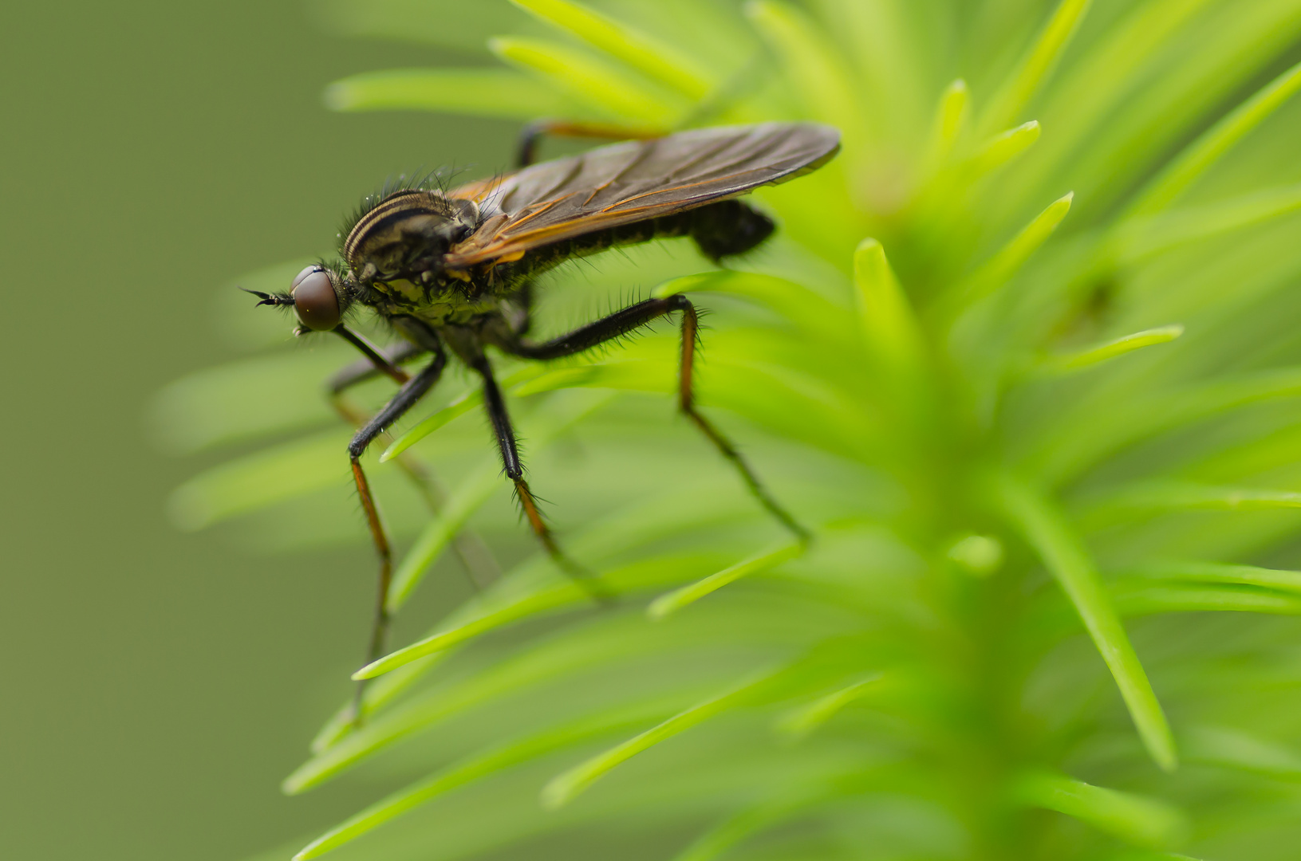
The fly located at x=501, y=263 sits 40 mm from the camera.
